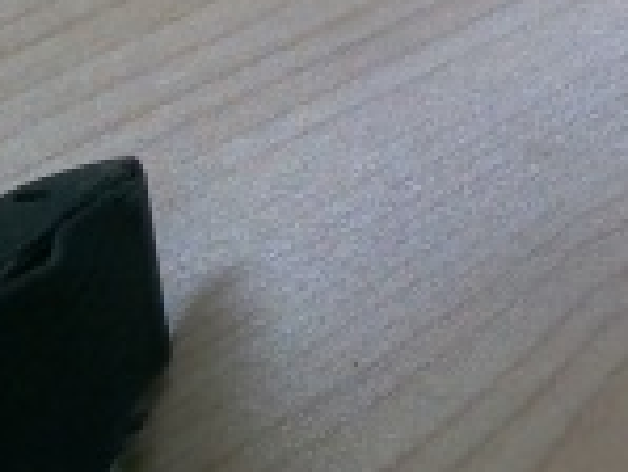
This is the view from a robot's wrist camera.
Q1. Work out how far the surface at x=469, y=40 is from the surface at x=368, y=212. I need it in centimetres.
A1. 2.5

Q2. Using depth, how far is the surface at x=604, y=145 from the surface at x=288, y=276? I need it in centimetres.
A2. 3.9

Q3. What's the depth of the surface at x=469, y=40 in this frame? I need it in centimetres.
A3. 11.0

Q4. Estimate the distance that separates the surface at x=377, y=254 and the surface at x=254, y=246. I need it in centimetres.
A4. 1.4

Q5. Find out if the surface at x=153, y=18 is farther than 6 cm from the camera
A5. Yes

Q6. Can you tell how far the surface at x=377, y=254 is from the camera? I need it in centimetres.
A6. 10.3

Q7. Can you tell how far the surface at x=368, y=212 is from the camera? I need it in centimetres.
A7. 10.5

